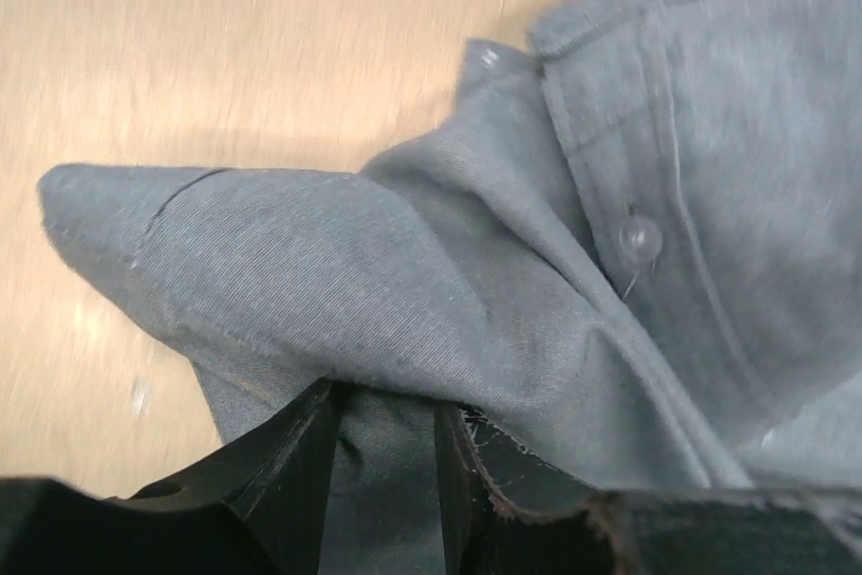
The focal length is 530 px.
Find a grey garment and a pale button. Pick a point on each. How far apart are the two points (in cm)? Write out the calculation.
Grey garment: at (611, 264), depth ≈ 14.8 cm
Pale button: at (639, 238), depth ≈ 14.5 cm
Gap in the image plane ≈ 1.0 cm
Depth gap = 14.8 - 14.5 = 0.3 cm
Distance = √(gap in the image plane² + depth gap²) = √(1.0² + 0.3²) = 1.0 cm
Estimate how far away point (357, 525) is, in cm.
13.6
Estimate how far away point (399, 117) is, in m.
0.155
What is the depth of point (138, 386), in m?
0.145
